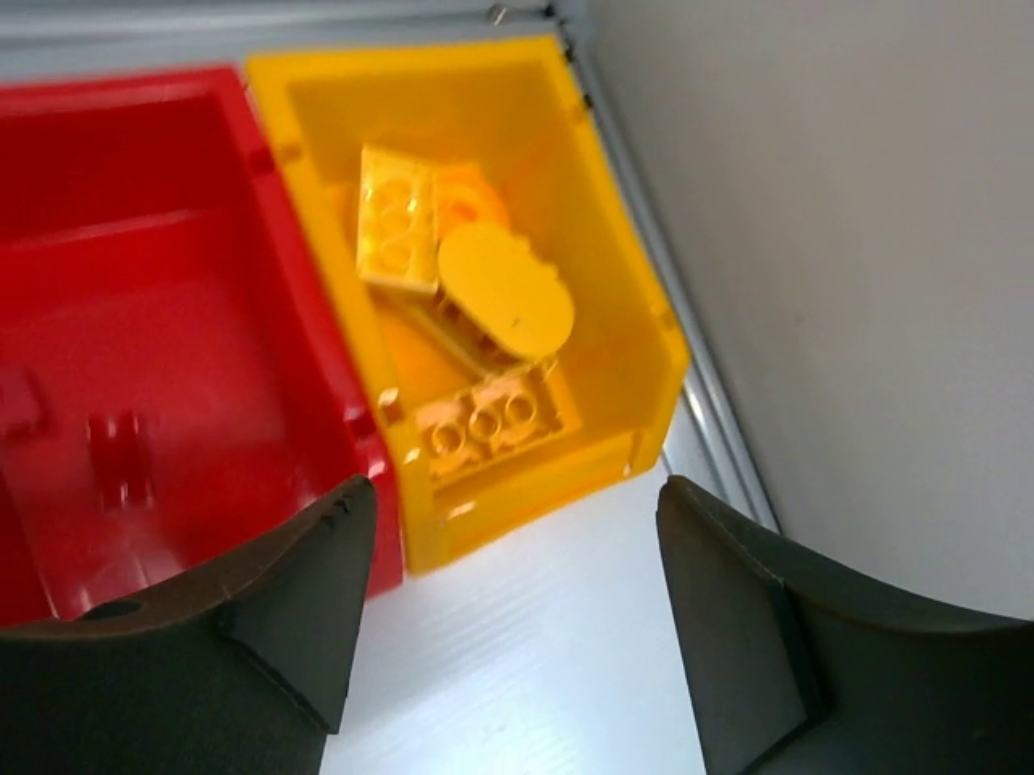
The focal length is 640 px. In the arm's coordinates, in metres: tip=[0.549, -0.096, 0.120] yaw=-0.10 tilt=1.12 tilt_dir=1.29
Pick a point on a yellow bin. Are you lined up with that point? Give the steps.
Yellow bin: at (501, 105)
Going straight down, the gripper lands at: (440, 509)
Gap right in the picture ≈ 0.021 m
Gap up in the picture ≈ 0.168 m
Picture right, in the arm's axes = (cos(yaw), sin(yaw)) = (cos(-0.10), sin(-0.10)) = (0.995, -0.100)
Picture up, in the arm's axes = (-sin(yaw), cos(yaw)) = (0.100, 0.995)
Move = gap right × picture right + gap up × picture up = 0.021 × (0.995, -0.100) + 0.168 × (0.100, 0.995) = (0.038, 0.165) m
New position = tip + move = (0.549, -0.096) + (0.038, 0.165) = (0.587, 0.069) m
Distance to move = √(0.038² + 0.165²) = 0.169 m
Lined up (within 0.02 m)? 0.169 ≥ 0.02, so no
